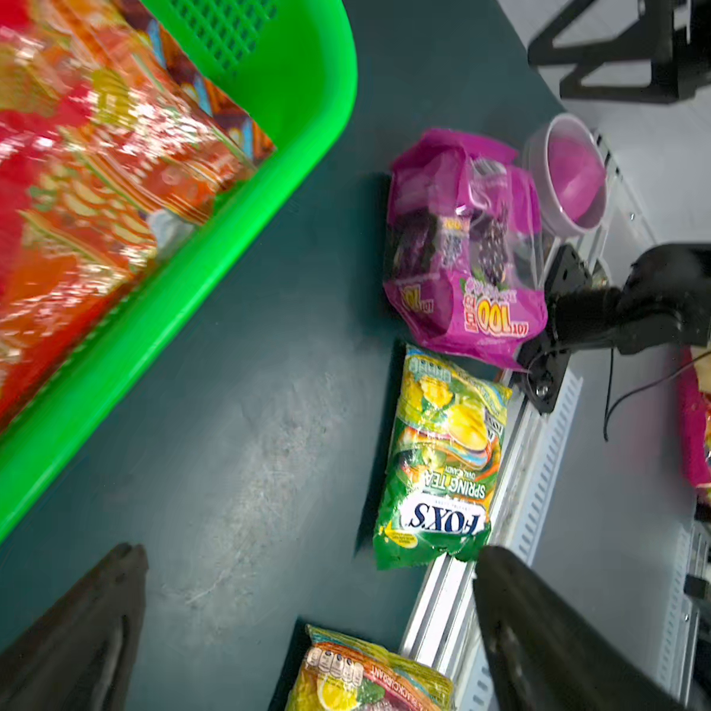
### Would the green bag at [445, 445] remain out ahead of the end effector after it moves 0.14m forward? Return a boolean.
true

### State the distance between the gripper fingertips and the basket at [276, 53]. (Unit: m)
0.257m

### would 0.49m of forward travel leave the gripper short of the purple bag at [461, 250]
Return a boolean.
false

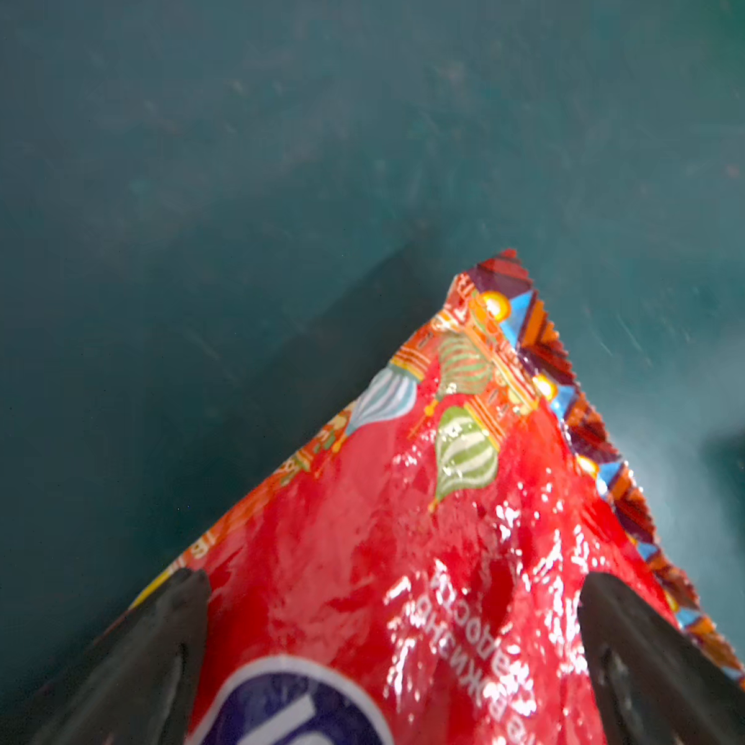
### State the distance between the gripper fingertips and the red candy bag at [399, 565]. (Unit: m)
0.012m

